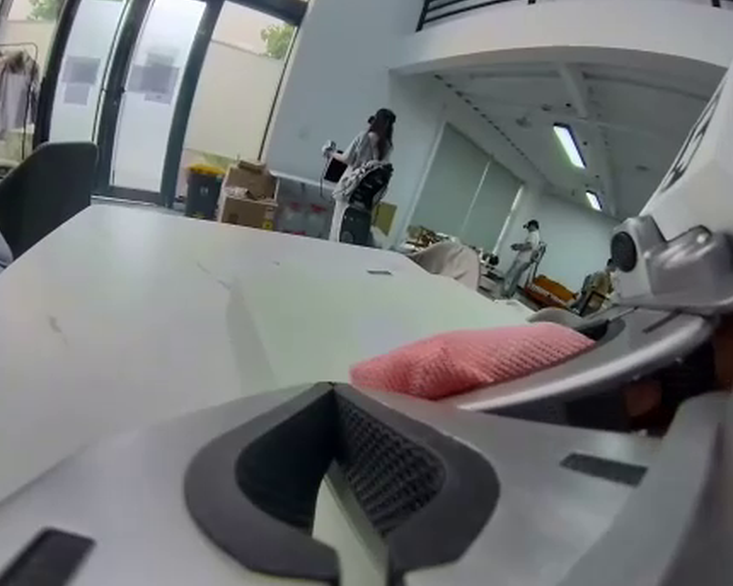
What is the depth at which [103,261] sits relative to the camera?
198 millimetres

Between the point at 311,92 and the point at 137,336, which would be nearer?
the point at 137,336

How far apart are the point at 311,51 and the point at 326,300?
3156mm

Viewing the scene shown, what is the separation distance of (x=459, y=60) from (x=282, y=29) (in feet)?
6.525

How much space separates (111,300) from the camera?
167 mm

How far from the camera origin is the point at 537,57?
4.608 feet

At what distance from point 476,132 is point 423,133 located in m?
1.226

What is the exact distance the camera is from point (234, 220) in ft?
6.427

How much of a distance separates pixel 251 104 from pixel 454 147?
10.460 feet

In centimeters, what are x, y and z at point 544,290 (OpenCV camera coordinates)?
(371.9, 2.7, 496.9)

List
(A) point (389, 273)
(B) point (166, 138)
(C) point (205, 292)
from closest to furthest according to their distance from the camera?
(C) point (205, 292) < (A) point (389, 273) < (B) point (166, 138)

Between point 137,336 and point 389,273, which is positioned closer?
point 137,336

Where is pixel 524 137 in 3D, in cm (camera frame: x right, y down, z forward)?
(283.2, -259.8, 371.5)

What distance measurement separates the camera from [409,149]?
3336mm

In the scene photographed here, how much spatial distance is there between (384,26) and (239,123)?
216.2 centimetres

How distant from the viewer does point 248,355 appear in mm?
197

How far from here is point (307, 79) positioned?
2191 mm

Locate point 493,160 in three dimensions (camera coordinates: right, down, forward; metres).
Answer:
(2.557, -2.502, 4.469)

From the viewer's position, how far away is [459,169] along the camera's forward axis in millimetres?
4129

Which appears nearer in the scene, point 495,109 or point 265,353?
point 265,353

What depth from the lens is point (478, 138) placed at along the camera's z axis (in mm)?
3864

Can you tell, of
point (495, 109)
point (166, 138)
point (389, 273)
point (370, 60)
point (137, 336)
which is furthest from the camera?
point (495, 109)

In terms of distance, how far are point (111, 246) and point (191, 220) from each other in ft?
0.573
